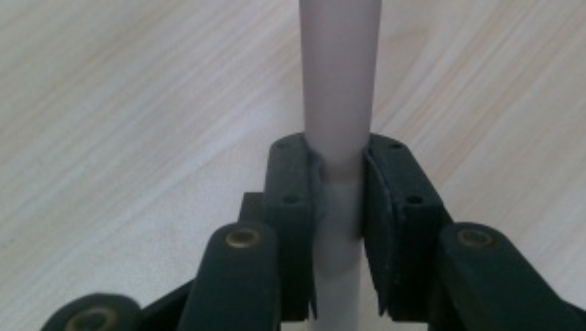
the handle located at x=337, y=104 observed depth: 3.4 in
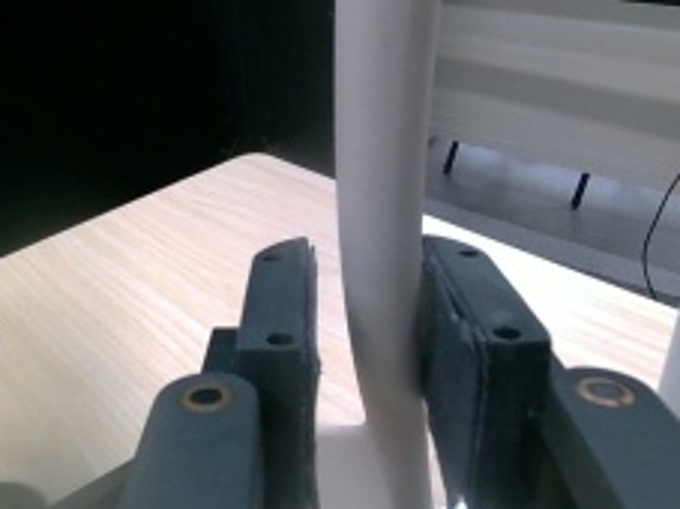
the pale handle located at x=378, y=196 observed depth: 3.2 in
